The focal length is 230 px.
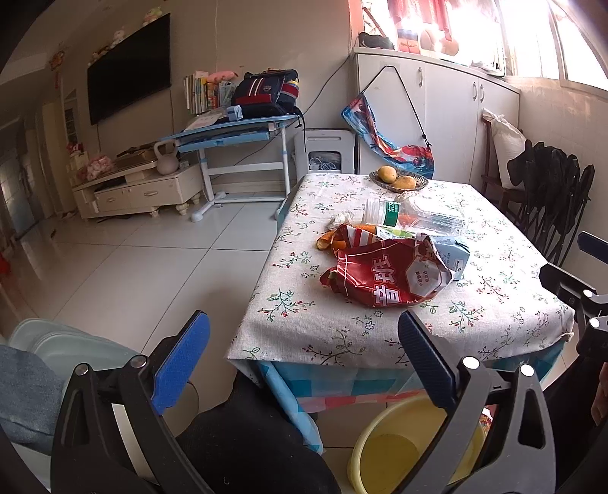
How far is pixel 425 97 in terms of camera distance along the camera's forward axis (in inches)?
40.64

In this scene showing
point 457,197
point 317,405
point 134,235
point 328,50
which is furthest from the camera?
point 134,235

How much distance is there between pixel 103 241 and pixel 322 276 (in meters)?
1.92

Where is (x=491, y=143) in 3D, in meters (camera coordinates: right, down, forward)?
(1.241, -0.683, 1.049)

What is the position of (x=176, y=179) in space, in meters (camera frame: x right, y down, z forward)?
(-0.844, -0.451, 1.364)

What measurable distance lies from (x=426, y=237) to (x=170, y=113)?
6.687ft

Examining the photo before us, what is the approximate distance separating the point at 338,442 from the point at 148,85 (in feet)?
7.93

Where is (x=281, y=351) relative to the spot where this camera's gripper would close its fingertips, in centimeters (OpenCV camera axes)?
(-2.1, 7.2, 9.4)

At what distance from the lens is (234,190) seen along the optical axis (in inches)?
69.06

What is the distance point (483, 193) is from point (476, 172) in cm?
15.4

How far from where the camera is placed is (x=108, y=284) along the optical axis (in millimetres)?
933

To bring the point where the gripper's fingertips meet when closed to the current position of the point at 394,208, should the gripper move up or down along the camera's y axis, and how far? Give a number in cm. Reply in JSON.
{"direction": "up", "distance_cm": 9.1}

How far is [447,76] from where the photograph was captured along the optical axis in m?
0.92

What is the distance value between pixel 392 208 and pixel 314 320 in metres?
0.20

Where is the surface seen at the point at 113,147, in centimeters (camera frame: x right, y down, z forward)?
(-191.4, -101.1, 162.1)

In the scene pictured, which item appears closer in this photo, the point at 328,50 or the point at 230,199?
the point at 328,50

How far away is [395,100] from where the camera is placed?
3.543 feet

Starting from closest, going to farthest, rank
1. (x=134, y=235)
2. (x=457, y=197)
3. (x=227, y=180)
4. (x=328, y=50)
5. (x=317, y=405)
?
(x=317, y=405), (x=457, y=197), (x=328, y=50), (x=134, y=235), (x=227, y=180)

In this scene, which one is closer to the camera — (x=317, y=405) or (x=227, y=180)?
(x=317, y=405)

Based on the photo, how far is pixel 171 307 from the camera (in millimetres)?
821

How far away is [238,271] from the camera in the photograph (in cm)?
100.2

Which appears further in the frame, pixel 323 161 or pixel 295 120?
pixel 323 161

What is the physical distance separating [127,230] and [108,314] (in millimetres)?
935

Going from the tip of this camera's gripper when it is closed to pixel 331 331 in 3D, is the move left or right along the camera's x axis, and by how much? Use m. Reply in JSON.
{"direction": "right", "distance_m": 0.028}

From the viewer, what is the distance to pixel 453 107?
102.3 centimetres

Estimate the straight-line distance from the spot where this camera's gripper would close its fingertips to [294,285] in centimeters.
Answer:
14.1

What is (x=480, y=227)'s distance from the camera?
0.37m
